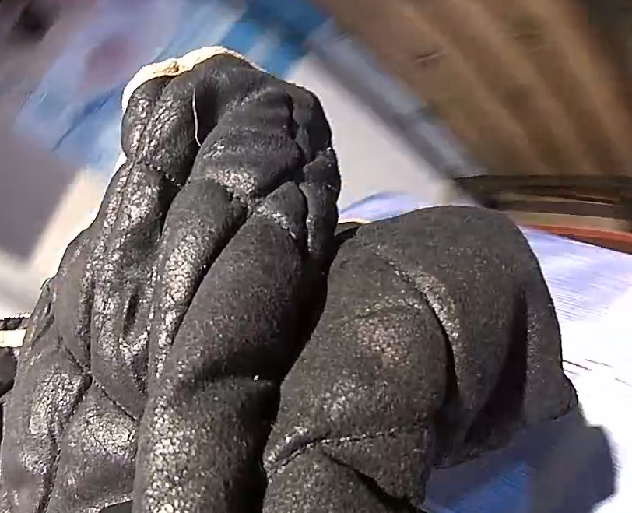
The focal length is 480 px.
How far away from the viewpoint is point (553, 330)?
0.12 metres

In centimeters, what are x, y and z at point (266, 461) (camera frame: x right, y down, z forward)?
(-0.9, 3.7, 8.1)

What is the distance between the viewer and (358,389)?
0.08 m

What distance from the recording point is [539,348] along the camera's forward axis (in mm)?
117

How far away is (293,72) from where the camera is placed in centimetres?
101.2

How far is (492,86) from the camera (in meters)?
0.76

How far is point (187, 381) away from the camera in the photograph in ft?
0.28

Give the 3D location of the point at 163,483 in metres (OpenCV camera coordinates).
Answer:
(-0.027, 0.039, 0.075)

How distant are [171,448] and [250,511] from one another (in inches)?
0.72

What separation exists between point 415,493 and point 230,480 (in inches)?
1.35

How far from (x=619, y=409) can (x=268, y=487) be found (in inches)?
12.06

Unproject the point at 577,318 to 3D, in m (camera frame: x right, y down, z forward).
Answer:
(0.213, 0.041, 0.347)

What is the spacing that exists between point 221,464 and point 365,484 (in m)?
0.03

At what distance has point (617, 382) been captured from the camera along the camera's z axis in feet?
0.95

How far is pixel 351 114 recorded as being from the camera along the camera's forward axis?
3.488 feet

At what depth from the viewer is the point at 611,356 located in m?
0.30
